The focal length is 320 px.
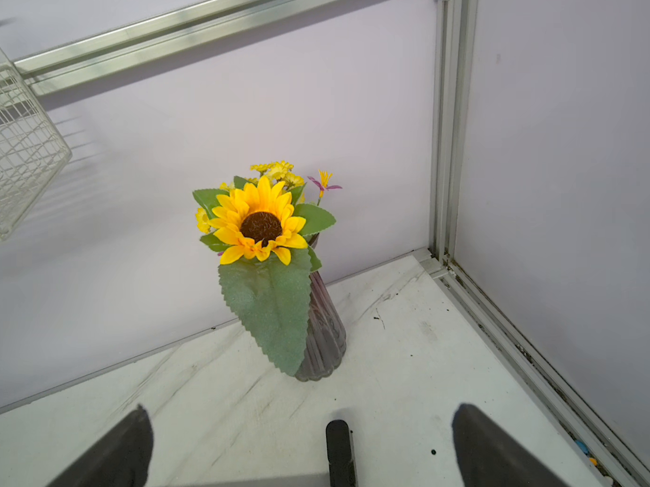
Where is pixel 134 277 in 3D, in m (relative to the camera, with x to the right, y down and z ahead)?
(-0.281, 0.047, 0.441)

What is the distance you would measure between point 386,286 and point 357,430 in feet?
0.698

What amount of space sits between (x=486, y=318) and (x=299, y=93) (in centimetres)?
39.4

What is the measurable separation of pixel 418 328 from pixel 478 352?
7.7 centimetres

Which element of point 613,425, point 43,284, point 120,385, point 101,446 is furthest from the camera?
point 120,385

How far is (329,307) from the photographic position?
1.290ft

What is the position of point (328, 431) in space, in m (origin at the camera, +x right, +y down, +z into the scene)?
(0.002, 0.204, 0.372)

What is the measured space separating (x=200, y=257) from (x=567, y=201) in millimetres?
449

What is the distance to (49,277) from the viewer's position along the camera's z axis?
1.312 ft

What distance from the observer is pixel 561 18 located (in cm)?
28.4

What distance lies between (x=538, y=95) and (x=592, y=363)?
10.93 inches

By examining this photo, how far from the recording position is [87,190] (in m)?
0.359

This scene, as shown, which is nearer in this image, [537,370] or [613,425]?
[613,425]

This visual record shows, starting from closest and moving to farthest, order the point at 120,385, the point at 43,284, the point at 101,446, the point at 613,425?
1. the point at 101,446
2. the point at 613,425
3. the point at 43,284
4. the point at 120,385

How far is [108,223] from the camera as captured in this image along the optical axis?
1.274ft

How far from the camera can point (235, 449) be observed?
38.2 cm

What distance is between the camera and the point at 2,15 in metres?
0.254

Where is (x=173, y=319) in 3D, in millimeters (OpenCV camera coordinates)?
(-253, 117, 506)

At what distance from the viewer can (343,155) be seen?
17.63 inches

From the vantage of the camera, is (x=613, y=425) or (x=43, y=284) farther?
(x=43, y=284)

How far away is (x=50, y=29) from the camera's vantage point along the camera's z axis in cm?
27.0

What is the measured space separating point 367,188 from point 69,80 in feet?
1.232

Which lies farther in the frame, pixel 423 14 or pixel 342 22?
pixel 423 14
